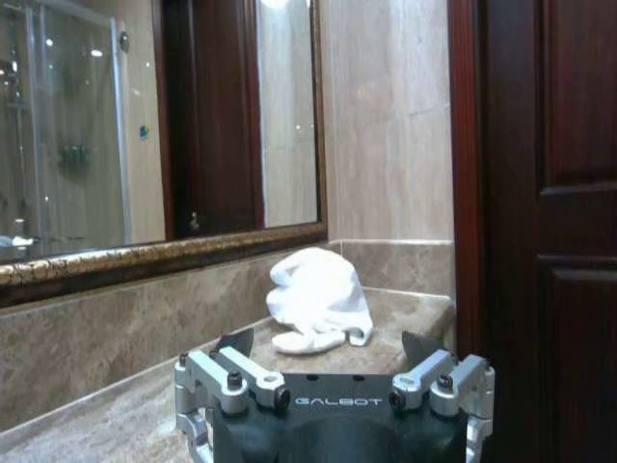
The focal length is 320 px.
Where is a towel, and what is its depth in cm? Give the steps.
Pixel: (319, 299)
Edge pixels: (268, 307), (362, 292)
Apparent size = sqrt((362 - 268)^2 + (307 - 292)^2) = 95 px
Actual size: about 21.9 cm
Distance = focal length * actual size / apparent size = 320 * 21.9 / 95 = 73.8 cm
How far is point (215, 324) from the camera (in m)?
0.67
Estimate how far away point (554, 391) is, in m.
0.84
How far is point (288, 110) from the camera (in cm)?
119.2
